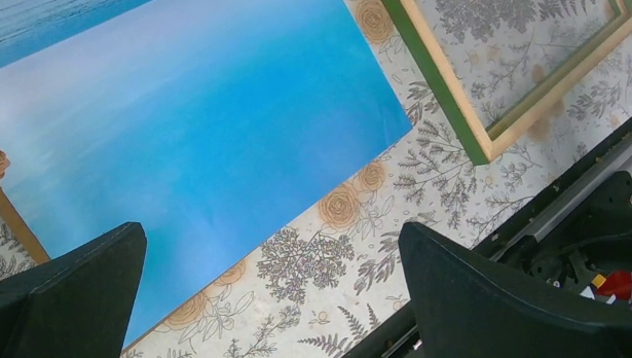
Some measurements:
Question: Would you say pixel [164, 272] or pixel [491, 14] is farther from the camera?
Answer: pixel [491, 14]

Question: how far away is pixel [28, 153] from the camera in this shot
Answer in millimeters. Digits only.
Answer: 266

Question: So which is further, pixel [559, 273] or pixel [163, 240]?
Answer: pixel [559, 273]

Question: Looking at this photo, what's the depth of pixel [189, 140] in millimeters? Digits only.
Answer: 315

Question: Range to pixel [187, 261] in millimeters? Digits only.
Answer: 308

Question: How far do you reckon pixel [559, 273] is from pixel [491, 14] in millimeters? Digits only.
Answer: 277

